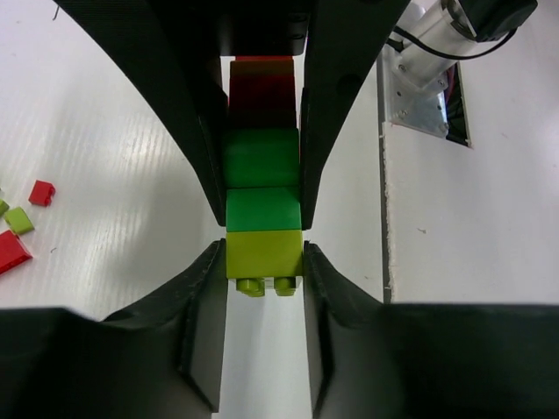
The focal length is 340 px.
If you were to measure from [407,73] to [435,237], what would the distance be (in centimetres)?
19.5

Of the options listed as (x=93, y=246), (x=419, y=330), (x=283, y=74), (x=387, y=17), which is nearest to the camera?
(x=419, y=330)

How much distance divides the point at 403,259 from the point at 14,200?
0.325m

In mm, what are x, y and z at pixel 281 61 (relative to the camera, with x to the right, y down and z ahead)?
(1, -71, 165)

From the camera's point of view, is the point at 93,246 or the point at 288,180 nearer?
the point at 288,180

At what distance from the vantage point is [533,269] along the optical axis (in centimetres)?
39.7

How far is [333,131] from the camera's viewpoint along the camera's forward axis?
0.395ft

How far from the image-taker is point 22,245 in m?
0.223

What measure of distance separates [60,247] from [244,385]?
165 millimetres

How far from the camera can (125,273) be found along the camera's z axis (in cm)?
24.9

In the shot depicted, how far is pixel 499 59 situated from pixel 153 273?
0.561 meters

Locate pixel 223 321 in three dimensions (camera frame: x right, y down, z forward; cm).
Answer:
(-2.1, 4.2, 13.0)

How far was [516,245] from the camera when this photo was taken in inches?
15.67

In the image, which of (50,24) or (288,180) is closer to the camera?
(288,180)

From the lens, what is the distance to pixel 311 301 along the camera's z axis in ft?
0.365

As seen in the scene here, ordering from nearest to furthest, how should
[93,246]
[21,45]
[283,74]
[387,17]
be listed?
1. [387,17]
2. [283,74]
3. [93,246]
4. [21,45]

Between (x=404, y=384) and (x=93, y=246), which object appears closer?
(x=404, y=384)

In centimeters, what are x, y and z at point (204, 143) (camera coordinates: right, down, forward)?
(-2.7, -2.4, 12.4)

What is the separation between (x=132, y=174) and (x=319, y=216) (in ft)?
0.542

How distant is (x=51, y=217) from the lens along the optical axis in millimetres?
242

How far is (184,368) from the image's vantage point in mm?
78

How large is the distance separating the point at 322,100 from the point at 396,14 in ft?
0.110

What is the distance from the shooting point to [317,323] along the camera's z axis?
0.094 metres
